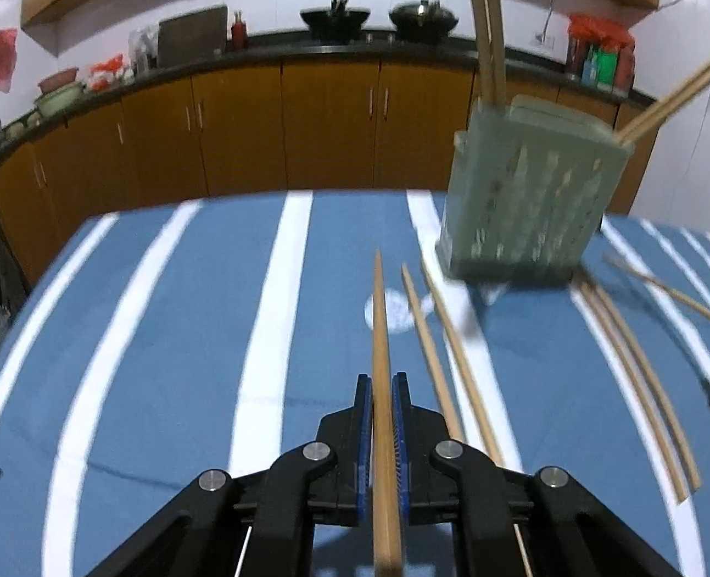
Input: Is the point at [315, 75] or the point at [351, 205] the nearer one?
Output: the point at [351, 205]
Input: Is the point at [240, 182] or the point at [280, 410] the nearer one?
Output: the point at [280, 410]
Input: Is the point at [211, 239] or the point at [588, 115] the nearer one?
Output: the point at [211, 239]
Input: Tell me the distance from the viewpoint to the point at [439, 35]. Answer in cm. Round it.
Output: approximately 117 centimeters
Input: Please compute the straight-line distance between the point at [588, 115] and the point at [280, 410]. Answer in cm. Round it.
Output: approximately 174 centimeters
